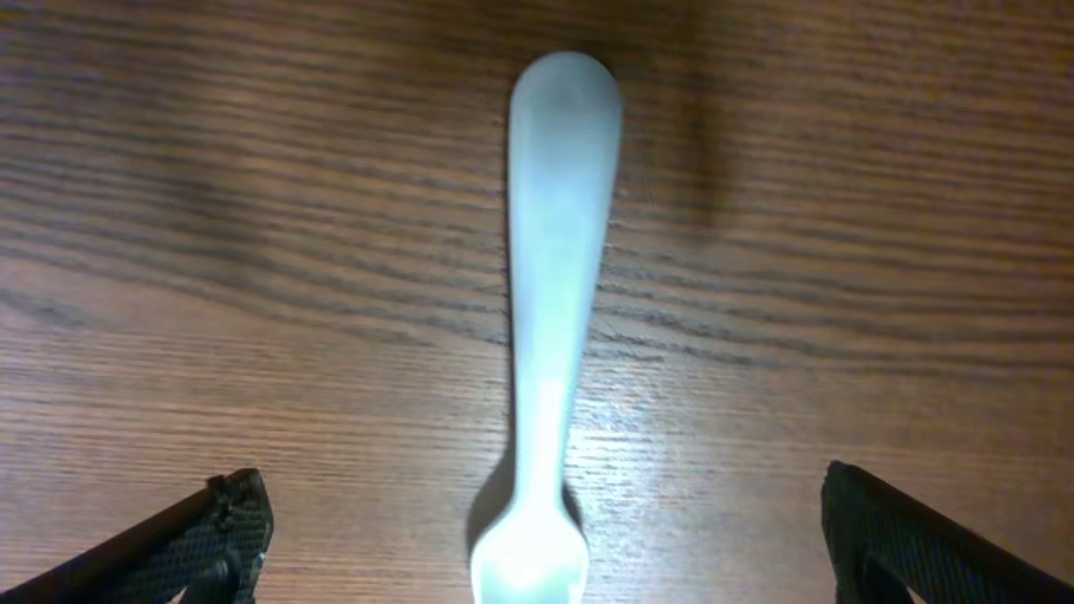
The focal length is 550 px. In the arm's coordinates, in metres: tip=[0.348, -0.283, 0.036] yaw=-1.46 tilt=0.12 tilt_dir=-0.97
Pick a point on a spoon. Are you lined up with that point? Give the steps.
Spoon: at (531, 551)
Where the gripper would land: (516, 391)
Error right in the image ≈ 0.004 m
Error up in the image ≈ -0.049 m
Image right, in the arm's axes = (cos(yaw), sin(yaw)) = (cos(-1.46), sin(-1.46)) = (0.111, -0.994)
Image up, in the arm's axes = (-sin(yaw), cos(yaw)) = (0.994, 0.111)
Move = error right × image right + error up × image up = 0.004 × (0.111, -0.994) + (-0.049) × (0.994, 0.111) = (-0.048, -0.009) m
New position = tip + move = (0.348, -0.283) + (-0.048, -0.009) = (0.300, -0.292) m
Distance to move = √((-0.048)² + (-0.009)²) = 0.049 m
Lined up (within 0.02 m)? 0.049 ≥ 0.02, so no
